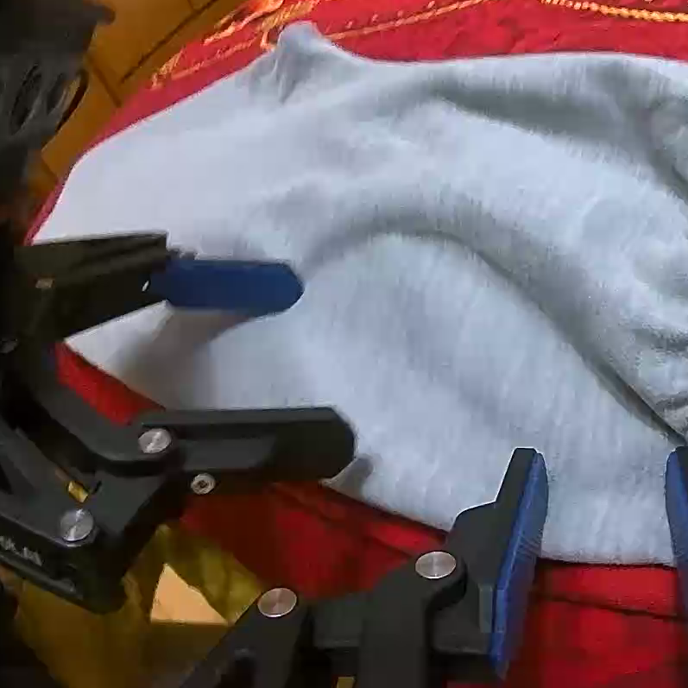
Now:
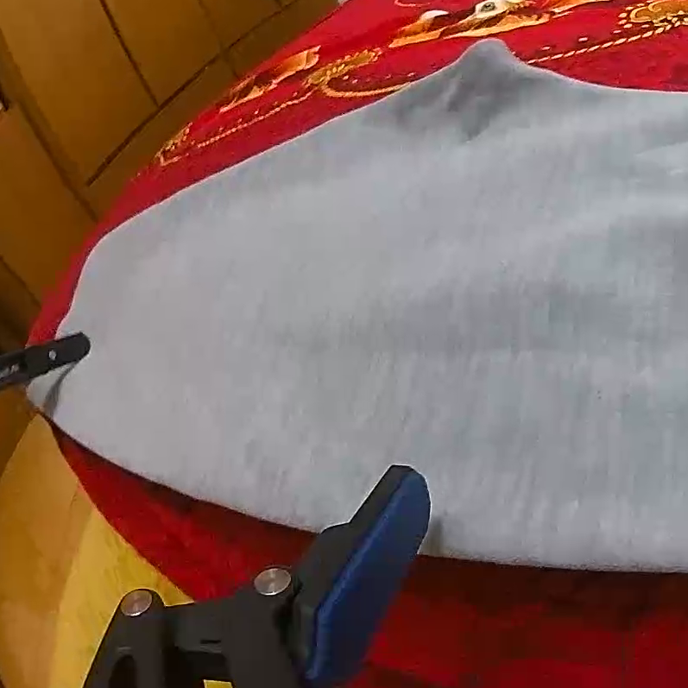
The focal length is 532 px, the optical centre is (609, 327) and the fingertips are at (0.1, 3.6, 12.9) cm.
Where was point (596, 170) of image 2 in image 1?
[310, 140]
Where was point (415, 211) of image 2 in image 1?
[229, 161]
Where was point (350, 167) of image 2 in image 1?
[222, 119]
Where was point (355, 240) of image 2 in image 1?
[193, 181]
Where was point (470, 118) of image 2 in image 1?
[281, 88]
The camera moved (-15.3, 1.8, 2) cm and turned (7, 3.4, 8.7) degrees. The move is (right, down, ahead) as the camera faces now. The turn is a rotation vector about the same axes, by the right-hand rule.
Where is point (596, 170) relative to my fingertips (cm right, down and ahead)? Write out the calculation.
In image 1: (310, 140)
Lens distortion: too large to triangulate
Depth ~ 18.5 cm
Right of the camera = (x - centre x) * depth / focal length = (596 - 609) * 18.5 / 532 = -0.5 cm
Down from the camera = (y - centre y) * depth / focal length = (170 - 327) * 18.5 / 532 = -5.5 cm
From the fingertips = (right, down, depth) - fingertips = (-0.5, -5.5, 18.5) - (0.1, 3.6, 12.9) = (-0.6, -9.1, 5.6) cm
Between the fingers? no
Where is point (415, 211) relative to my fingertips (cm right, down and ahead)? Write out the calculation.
In image 1: (229, 161)
Lens distortion: too large to triangulate
Depth ~ 19.7 cm
Right of the camera ~ -7.7 cm
Down from the camera ~ -4.6 cm
From the fingertips = (right, down, depth) - fingertips = (-7.7, -4.6, 19.7) - (0.1, 3.6, 12.9) = (-7.8, -8.2, 6.8) cm
Between the fingers? no
